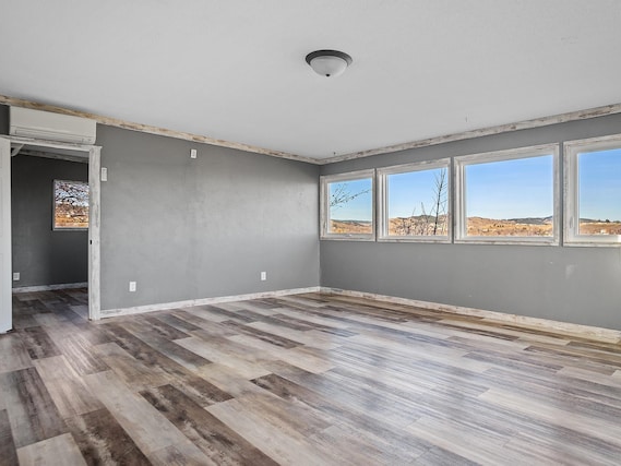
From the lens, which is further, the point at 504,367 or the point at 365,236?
the point at 365,236

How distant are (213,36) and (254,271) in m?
4.23

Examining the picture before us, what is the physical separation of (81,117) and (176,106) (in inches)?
48.2

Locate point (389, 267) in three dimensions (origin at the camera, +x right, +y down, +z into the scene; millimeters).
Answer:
(1252, 555, 6230)

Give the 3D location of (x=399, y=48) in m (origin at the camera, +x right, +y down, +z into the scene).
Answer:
(0.67, -1.38, 2.92)

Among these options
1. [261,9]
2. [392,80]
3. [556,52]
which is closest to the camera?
[261,9]

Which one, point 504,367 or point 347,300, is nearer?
point 504,367

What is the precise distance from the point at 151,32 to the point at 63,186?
6.32 metres

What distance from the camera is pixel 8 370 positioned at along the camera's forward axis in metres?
3.18

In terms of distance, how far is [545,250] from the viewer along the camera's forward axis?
15.0 feet

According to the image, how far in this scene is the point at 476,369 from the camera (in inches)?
122

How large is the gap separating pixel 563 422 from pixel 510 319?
110 inches

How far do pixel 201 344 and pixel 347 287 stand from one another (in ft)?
11.4

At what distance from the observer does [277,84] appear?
3702 millimetres

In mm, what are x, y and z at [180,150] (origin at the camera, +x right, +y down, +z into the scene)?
(-1841, -1179, 5695)

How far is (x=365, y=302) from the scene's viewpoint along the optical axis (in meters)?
6.15

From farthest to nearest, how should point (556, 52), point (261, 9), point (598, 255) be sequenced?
point (598, 255), point (556, 52), point (261, 9)

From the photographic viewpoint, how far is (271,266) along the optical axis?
6.74m

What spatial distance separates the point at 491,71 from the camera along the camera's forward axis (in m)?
3.29

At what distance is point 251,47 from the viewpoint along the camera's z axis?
2.96 metres

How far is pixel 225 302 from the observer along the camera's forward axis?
19.9ft

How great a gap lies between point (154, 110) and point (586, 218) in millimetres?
5061

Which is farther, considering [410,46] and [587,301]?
[587,301]
